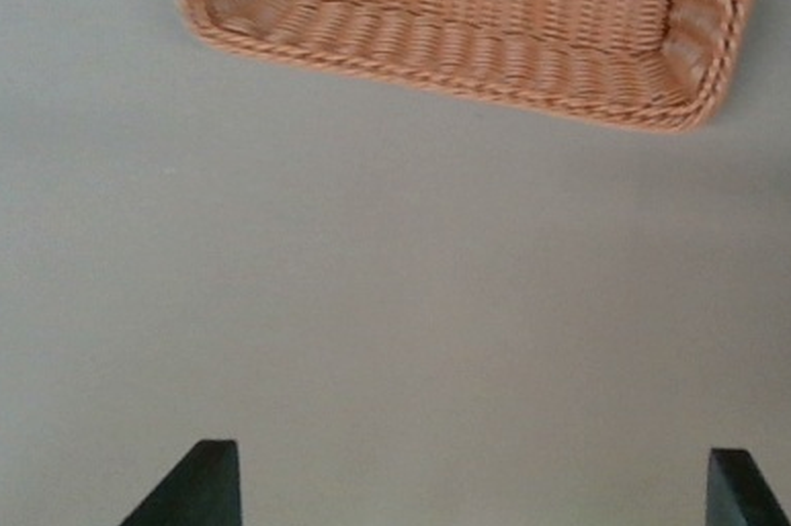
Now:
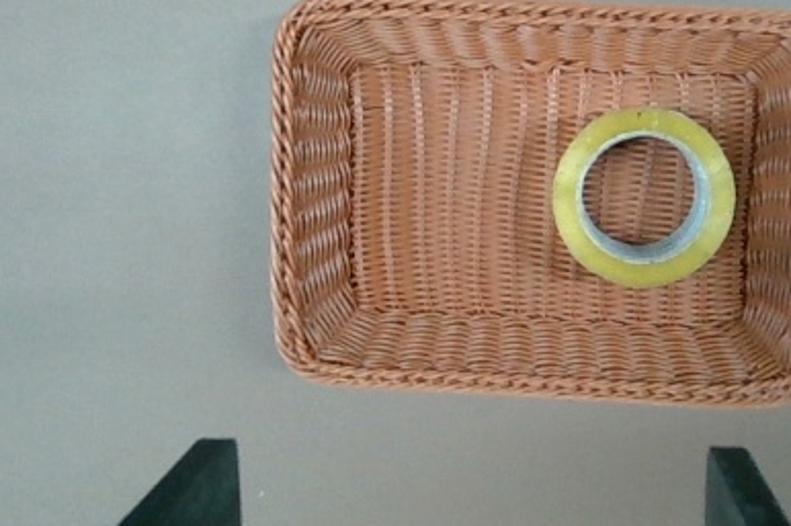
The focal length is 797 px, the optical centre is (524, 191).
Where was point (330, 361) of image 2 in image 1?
[232, 30]
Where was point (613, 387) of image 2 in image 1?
[514, 92]
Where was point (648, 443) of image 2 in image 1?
[550, 164]
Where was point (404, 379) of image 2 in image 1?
[305, 57]
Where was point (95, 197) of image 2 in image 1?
out of view
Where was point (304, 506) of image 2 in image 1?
[209, 183]
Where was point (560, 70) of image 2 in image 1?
out of view
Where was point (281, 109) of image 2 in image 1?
out of view
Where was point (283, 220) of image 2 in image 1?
out of view
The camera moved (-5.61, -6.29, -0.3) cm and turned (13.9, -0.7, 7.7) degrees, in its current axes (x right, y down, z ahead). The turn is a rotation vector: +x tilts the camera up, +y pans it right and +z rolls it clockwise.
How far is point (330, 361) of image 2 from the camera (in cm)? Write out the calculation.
Match in image 1: (232, 30)
Lens distortion: small
Without the rotation = (232, 30) rotated by (-13.9, 0.7, -7.7) degrees = (241, 264)
Parallax in y = 264 − 361 = -97 px
Pixels from centre = 264 − 191 = 73 px
Depth = (focal length × move down − pixels from centre × move ahead) / parallax = (797 × (-6.29) − 73 × (-0.3)) / (-97) = (-5013.13 − (-21.9)) / (-97) = -4991.23 / (-97) = 51.5 cm
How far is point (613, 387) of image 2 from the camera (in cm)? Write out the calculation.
Match in image 1: (514, 92)
Lens distortion: small
Without the rotation = (514, 92) rotated by (-13.9, 0.7, -7.7) degrees = (524, 287)
Parallax in y = 287 − 387 = -100 px
Pixels from centre = 287 − 191 = 96 px
Depth = (focal length × move down − pixels from centre × move ahead) / parallax = (797 × (-6.29) − 96 × (-0.3)) / (-100) = (-5013.13 − (-28.8)) / (-100) = -4984.33 / (-100) = 49.8 cm
